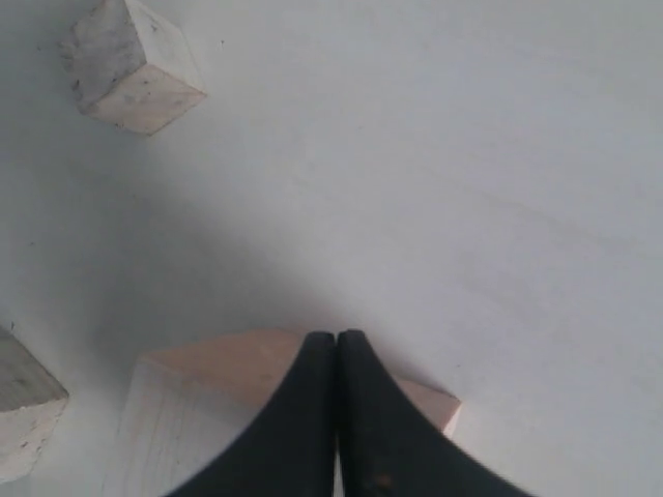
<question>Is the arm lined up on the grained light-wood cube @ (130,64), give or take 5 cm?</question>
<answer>No.</answer>
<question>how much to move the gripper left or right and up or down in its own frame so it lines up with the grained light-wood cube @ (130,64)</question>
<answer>Left: 0.08 m; up: 0.06 m.</answer>
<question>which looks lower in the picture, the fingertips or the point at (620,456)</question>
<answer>The point at (620,456).</answer>
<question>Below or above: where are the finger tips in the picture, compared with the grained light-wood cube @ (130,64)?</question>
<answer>Below.</answer>
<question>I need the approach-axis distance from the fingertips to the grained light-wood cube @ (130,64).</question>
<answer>0.12 m.</answer>
